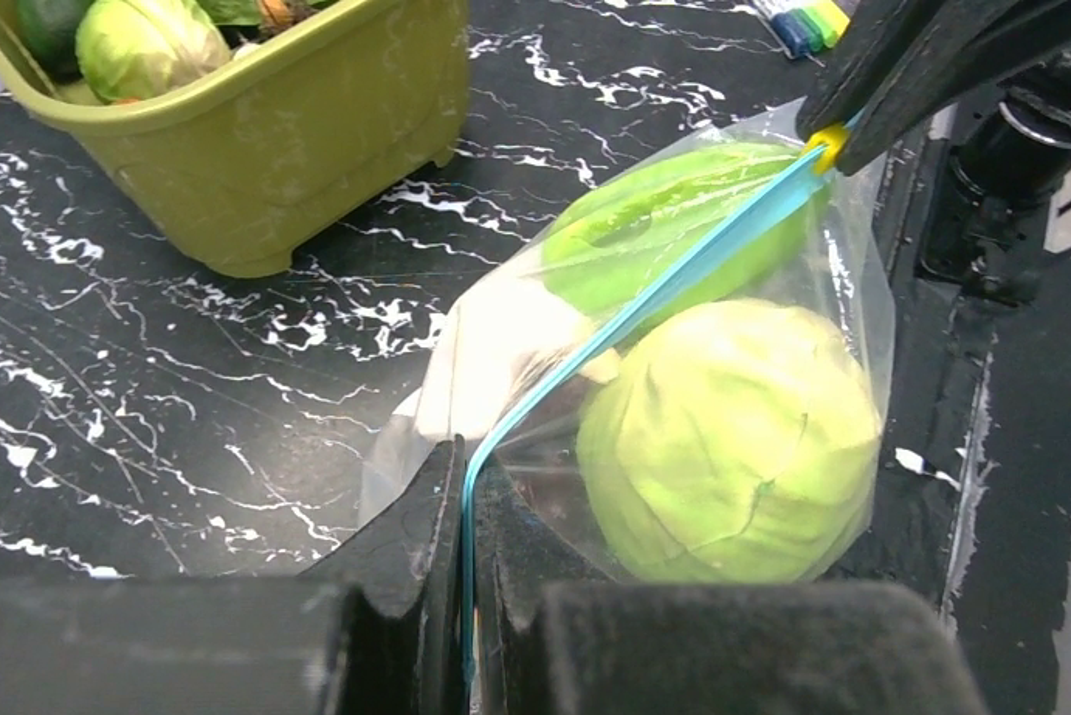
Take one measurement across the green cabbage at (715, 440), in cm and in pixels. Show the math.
Real size ≈ 7.8 cm
Edge pixels: (579, 438), (878, 443)
Apparent size = √((878 - 579)² + (443 - 438)²) = 299 px
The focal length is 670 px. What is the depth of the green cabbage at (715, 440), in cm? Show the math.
Depth = focal length × real size / apparent size = 670 × 7.8 / 299 = 17.5 cm
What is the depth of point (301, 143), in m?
0.38
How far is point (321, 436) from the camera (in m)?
0.41
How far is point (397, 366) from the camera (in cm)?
43.1
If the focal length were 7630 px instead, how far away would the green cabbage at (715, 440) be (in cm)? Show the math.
Depth = focal length × real size / apparent size = 7630 × 7.8 / 299 = 199.0 cm
